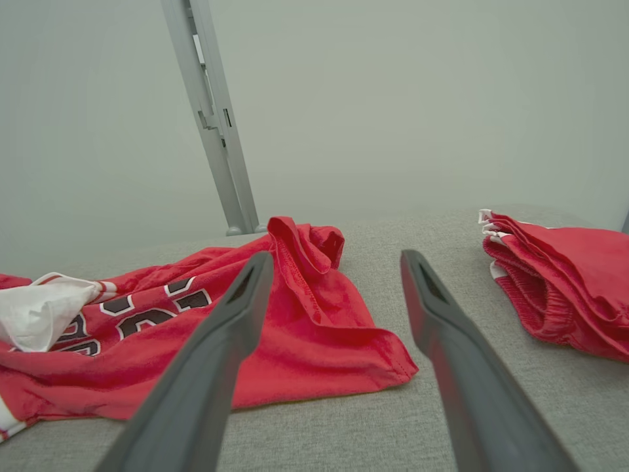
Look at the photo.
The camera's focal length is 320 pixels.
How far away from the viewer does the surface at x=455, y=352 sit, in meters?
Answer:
0.07 meters.
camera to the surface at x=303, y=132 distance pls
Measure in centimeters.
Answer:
67 centimeters.
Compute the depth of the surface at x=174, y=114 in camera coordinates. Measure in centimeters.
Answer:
65 centimeters.
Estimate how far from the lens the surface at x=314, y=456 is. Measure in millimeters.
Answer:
184 millimeters.
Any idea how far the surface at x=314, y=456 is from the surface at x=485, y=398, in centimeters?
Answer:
16 centimeters.
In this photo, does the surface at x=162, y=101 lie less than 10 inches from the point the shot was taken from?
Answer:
No.
